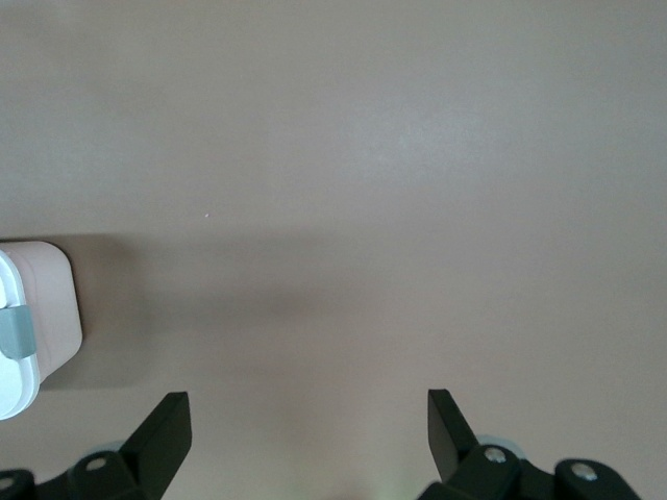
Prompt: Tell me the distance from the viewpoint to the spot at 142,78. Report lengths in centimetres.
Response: around 57.7 cm

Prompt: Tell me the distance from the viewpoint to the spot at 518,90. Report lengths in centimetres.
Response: around 55.9 cm

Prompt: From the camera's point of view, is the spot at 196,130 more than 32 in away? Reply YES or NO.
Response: NO

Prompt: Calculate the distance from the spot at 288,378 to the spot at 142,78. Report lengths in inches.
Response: around 19.8 in

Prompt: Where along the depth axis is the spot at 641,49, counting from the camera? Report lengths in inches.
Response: around 21.4 in

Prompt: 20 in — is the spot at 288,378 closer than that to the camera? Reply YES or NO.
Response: NO

